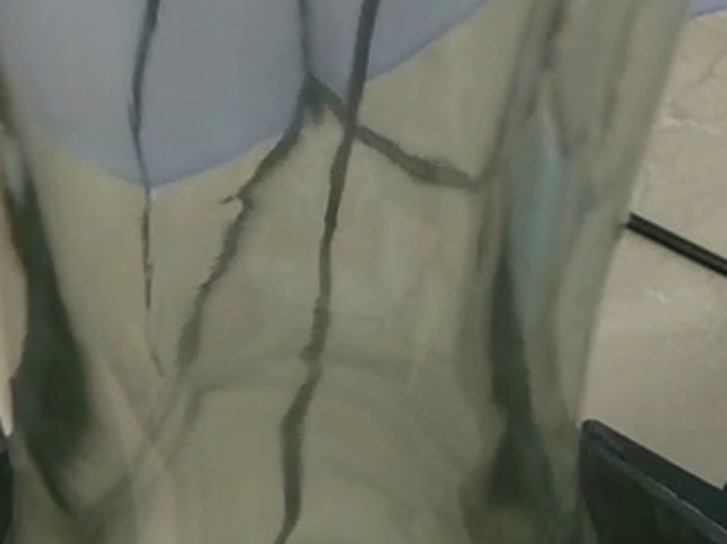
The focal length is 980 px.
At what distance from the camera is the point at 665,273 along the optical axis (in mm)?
307

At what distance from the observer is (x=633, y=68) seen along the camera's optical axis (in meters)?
0.327

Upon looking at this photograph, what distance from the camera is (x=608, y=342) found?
30.3 cm

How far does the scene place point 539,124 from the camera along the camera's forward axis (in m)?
0.326

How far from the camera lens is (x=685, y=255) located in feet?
1.007

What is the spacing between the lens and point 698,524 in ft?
0.320

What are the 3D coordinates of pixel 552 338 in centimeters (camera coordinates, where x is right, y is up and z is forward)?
(6.0, -2.1, 31.6)

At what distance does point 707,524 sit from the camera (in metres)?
0.097

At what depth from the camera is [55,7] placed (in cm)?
28.3

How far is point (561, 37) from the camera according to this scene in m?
0.318
